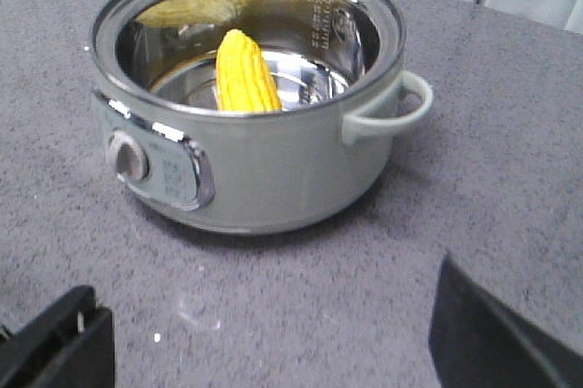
Does shifting the gripper rightward move it away from the corn @ x=246, y=88?
yes
Tell me: which way should the gripper move sideways to line up with the pot @ x=221, y=172, left or right?
left
Take the corn @ x=246, y=88 as the reference point: in the frame, is the pot @ x=221, y=172 up or down from it?
down
